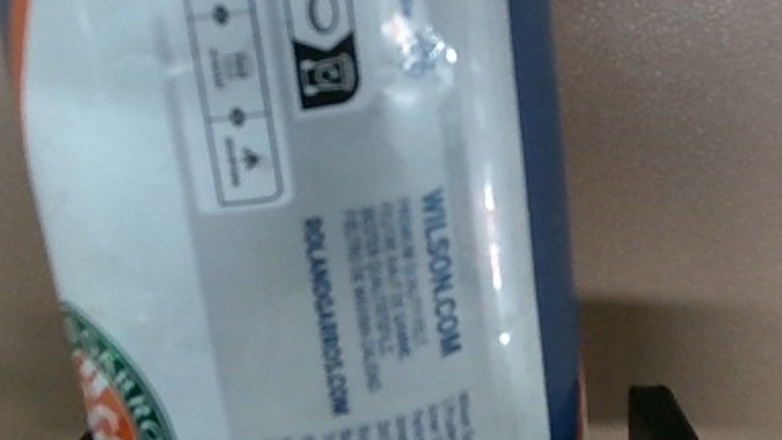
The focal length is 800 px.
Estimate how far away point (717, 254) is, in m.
0.155
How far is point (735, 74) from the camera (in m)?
0.147
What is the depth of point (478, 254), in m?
0.090
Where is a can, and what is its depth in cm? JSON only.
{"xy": [281, 134], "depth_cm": 8.2}
